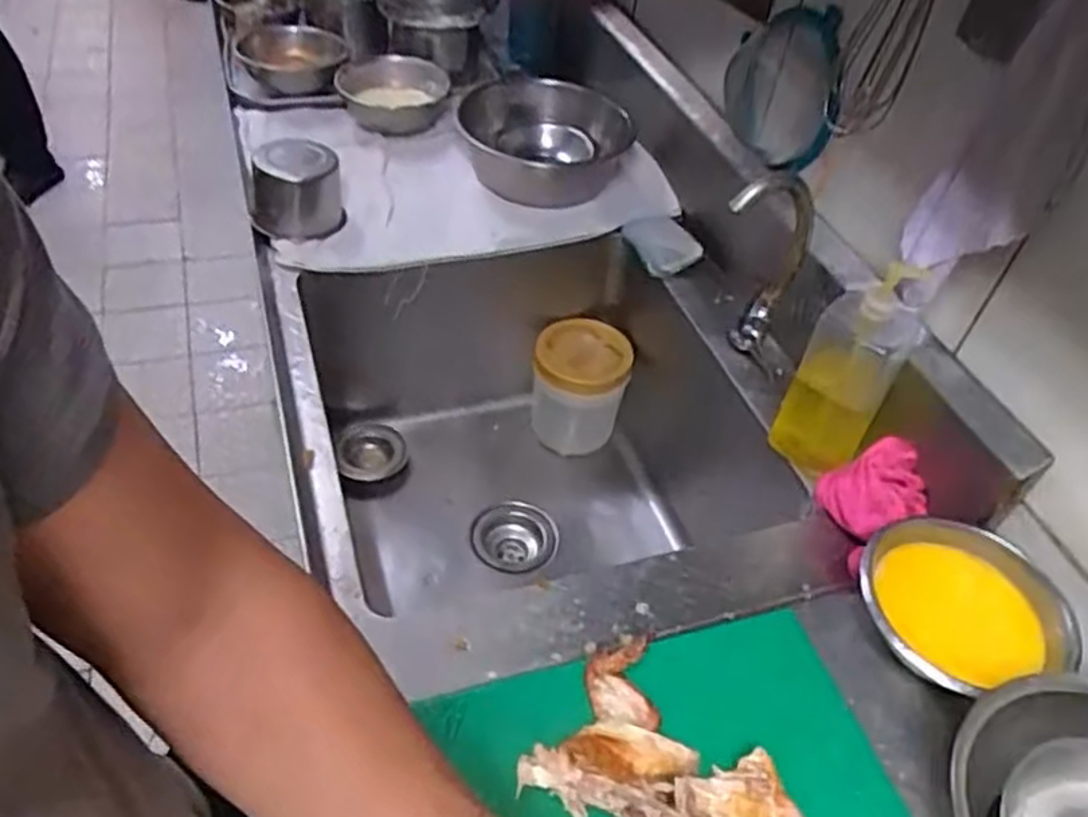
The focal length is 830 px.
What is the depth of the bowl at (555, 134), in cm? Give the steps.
Edge pixels: (458, 131), (635, 131)
True size ≈ 26.4 cm
Size in the image = 635 - 458 = 177 px
Depth = focal length × true size / size in the image = 830 × 26.4 / 177 = 123.8 cm
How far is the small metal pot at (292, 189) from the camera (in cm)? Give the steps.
Edge pixels: (299, 138), (299, 241)
True size ≈ 13.2 cm
Size in the image = 241 - 138 = 103 px
Depth = focal length × true size / size in the image = 830 × 13.2 / 103 = 106.4 cm
